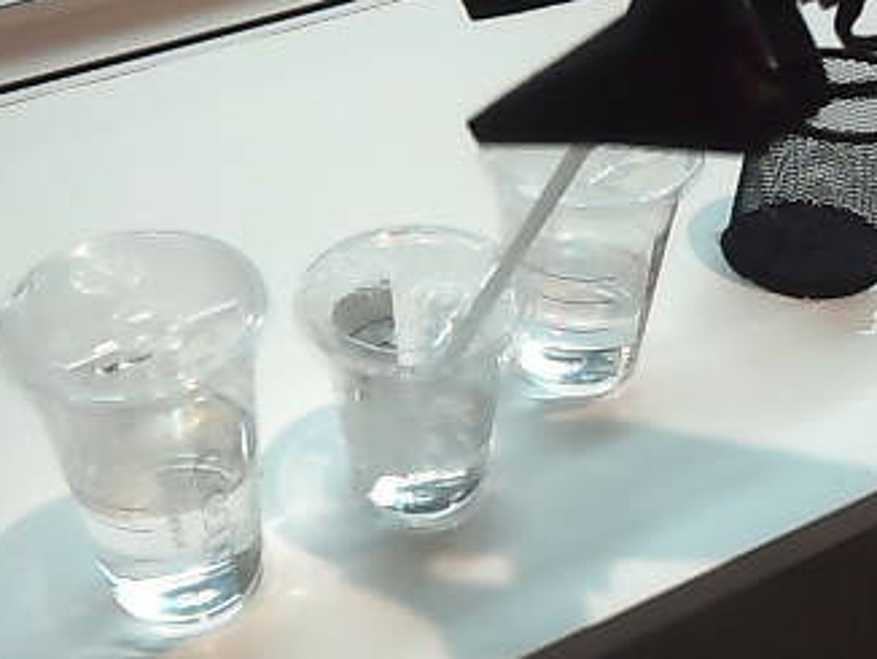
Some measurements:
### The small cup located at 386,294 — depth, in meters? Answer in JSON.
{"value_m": 0.491}

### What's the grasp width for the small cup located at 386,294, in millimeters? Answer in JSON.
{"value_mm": 71}

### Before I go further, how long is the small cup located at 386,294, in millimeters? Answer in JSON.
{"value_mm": 128}

